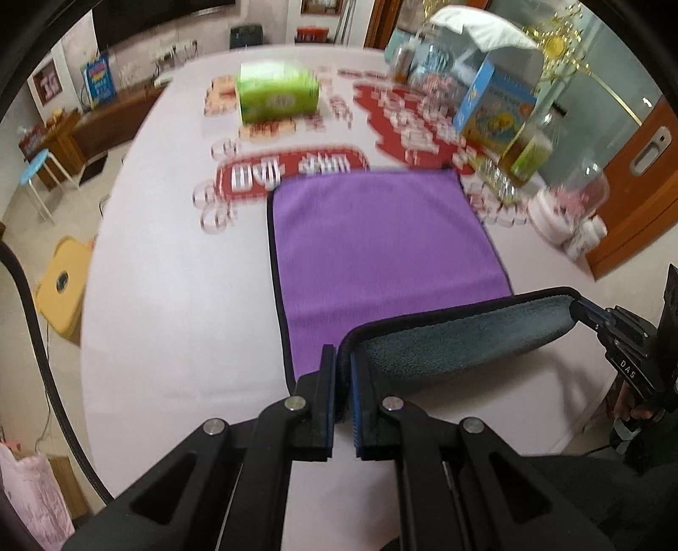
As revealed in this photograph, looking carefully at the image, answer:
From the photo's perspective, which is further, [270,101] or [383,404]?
[270,101]

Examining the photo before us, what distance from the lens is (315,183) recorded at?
0.31 metres

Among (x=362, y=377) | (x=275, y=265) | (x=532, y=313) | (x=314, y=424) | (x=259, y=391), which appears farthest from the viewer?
(x=275, y=265)

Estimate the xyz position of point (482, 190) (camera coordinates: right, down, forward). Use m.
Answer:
(0.246, -0.164, 0.371)

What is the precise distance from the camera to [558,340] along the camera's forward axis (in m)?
0.28

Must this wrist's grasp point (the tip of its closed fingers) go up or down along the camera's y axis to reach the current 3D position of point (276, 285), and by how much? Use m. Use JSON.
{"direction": "up", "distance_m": 0.037}

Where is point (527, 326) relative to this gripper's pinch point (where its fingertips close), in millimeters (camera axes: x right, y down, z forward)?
(137, -7, 20)

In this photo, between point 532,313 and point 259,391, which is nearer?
point 532,313

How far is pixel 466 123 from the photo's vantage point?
40.1cm

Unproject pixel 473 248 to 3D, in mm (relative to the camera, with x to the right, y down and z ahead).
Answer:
(179, -51, 309)

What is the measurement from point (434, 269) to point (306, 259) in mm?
145

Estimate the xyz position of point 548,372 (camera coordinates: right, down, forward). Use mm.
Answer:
(295, 119, 262)

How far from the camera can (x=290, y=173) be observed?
1.043 feet

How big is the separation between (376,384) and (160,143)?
487mm

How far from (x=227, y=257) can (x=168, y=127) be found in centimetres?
34.1

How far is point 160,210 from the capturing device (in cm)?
27.1

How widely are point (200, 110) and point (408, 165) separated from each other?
1.328 feet

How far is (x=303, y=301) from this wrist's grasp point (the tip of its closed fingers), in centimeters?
12.5

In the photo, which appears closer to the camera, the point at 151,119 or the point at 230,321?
the point at 230,321

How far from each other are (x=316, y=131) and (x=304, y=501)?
0.48m

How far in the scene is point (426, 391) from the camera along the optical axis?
0.772ft

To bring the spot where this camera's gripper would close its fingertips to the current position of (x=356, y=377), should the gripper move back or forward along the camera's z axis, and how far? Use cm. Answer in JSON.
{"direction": "back", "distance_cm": 3.9}

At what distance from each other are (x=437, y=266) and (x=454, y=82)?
0.47 metres

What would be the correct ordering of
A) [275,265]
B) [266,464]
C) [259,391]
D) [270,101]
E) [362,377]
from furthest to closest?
[270,101] > [275,265] > [259,391] > [362,377] > [266,464]

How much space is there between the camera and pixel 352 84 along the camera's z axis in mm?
462

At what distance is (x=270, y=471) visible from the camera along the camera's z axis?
0.05 m

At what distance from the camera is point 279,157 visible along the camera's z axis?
1.076 ft
